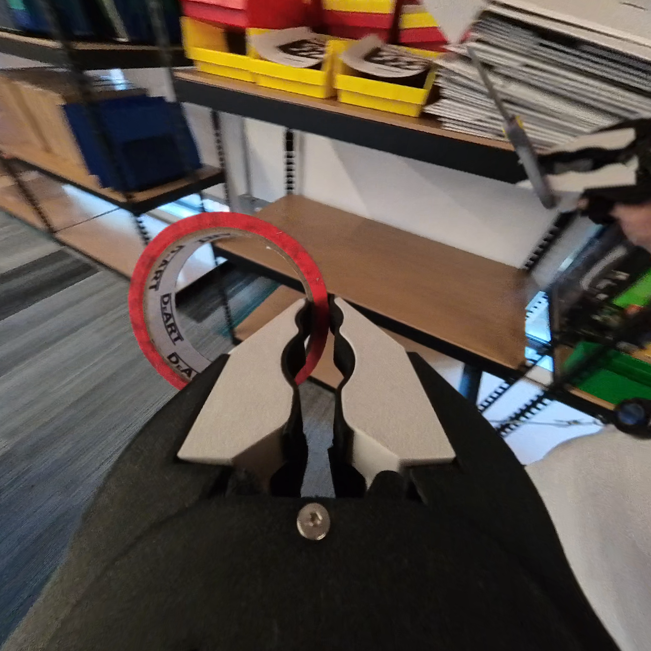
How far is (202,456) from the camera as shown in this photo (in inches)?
2.54

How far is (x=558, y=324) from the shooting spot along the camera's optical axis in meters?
0.986

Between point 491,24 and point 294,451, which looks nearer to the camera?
point 294,451

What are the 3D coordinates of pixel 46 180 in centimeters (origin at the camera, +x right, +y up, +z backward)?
(-244.9, 127.6, -243.5)

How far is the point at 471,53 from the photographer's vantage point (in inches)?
18.18

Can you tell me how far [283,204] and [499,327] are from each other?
1117 mm

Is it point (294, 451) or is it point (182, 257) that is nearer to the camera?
point (294, 451)

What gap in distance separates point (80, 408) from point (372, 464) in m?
1.706

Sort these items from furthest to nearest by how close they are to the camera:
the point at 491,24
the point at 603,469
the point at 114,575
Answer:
the point at 491,24
the point at 603,469
the point at 114,575

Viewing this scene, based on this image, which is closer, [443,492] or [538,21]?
[443,492]

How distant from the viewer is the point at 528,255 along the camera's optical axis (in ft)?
3.911

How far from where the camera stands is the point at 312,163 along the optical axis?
139.5cm

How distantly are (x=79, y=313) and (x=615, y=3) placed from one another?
2315mm

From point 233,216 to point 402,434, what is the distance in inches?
4.60

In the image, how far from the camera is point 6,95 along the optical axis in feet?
4.743

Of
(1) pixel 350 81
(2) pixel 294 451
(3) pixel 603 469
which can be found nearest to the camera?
(2) pixel 294 451

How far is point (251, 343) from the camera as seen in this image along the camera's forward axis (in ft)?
0.329

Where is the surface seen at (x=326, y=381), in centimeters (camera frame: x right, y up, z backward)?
(0.2, -28.1, -141.4)

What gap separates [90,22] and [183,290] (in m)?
1.198

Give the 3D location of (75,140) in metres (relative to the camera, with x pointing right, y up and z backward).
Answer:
(-1.153, 0.851, -1.279)

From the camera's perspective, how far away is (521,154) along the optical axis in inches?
12.61

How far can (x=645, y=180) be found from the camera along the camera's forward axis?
0.291 m

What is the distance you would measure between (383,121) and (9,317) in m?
2.207
